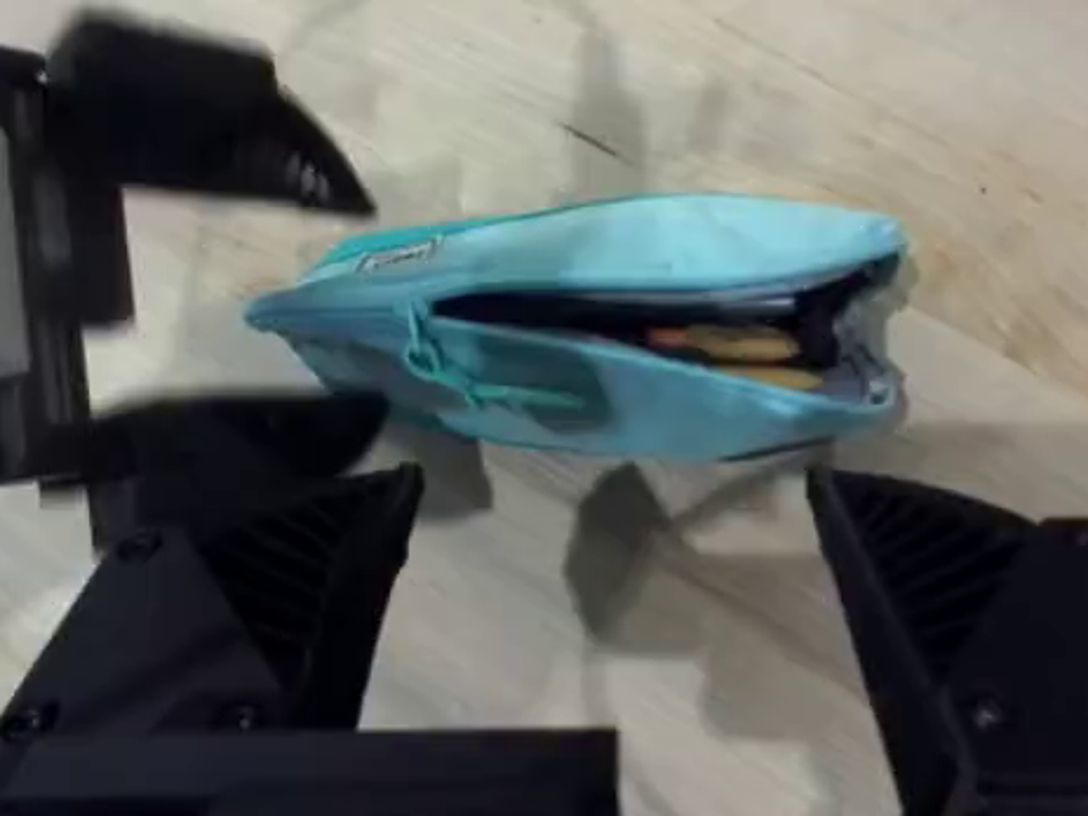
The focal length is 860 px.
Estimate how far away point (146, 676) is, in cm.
12.0
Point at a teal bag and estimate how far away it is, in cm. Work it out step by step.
Location: (532, 386)
Endpoints: (575, 208), (575, 450)
Size in the image = 450 − 208 = 242 px
Actual size ≈ 8.4 cm
Depth = focal length × actual size ÷ size in the image = 860 × 8.4 ÷ 242 = 29.9 cm
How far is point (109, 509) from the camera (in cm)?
22.9
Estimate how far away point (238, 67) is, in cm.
24.9
